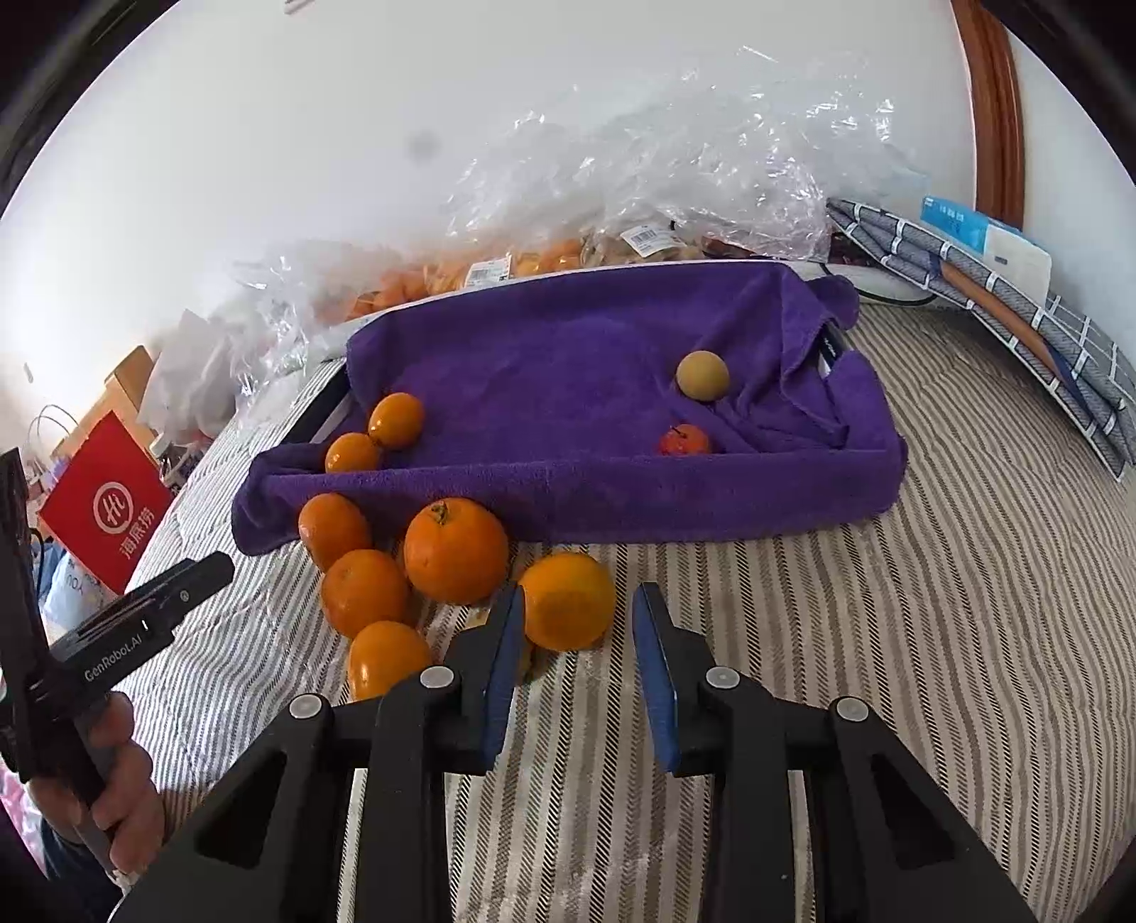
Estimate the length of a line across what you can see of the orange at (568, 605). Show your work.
True size ~ 3.4 cm
Endpoints: (562, 551), (574, 651)
Apparent size = sqrt((574 - 562)**2 + (651 - 551)**2) = 101 px
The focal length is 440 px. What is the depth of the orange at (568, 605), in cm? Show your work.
Depth = focal length * true size / apparent size = 440 * 3.4 / 101 = 14.8 cm
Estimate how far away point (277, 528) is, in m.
0.216
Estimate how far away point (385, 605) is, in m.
0.157
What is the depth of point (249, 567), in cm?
21.3
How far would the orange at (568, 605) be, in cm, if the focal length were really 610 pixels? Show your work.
Depth = focal length * true size / apparent size = 610 * 3.4 / 101 = 20.5 cm
